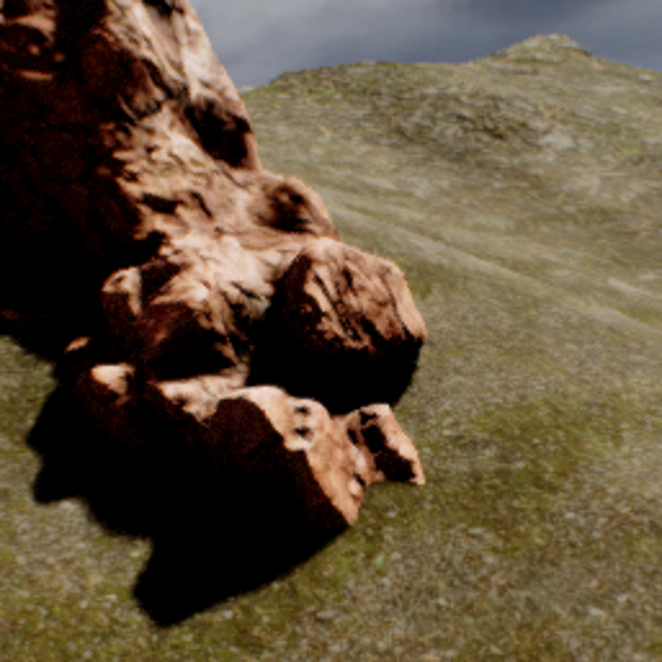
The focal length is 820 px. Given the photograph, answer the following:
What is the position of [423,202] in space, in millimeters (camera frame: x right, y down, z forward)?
(2827, -3671, 24796)

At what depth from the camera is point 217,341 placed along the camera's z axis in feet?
24.5

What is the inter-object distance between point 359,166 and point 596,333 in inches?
726

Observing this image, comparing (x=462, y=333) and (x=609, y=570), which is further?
(x=462, y=333)

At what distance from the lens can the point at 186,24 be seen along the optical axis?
11.3 meters

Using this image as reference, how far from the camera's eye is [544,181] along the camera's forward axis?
27678 millimetres

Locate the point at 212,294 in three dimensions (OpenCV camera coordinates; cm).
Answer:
(-106, -29, 774)

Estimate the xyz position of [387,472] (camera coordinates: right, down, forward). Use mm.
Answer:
(518, 1275, 7152)

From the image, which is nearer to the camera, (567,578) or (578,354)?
(567,578)

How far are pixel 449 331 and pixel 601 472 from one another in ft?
8.80

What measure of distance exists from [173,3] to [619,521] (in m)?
8.54

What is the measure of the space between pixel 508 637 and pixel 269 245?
510 cm

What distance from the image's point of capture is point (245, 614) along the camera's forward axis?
5960 mm

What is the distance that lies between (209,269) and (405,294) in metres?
1.97

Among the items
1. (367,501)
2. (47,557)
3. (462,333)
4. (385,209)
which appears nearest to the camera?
(47,557)

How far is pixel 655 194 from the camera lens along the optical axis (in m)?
26.9

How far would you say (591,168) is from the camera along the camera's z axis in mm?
30212

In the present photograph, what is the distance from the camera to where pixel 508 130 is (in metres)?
32.6

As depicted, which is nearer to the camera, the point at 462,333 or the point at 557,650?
the point at 557,650

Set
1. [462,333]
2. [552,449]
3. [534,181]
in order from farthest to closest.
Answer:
[534,181]
[462,333]
[552,449]

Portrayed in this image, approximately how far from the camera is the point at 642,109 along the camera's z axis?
43623mm

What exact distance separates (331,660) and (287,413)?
203cm

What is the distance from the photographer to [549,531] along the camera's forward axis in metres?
6.72
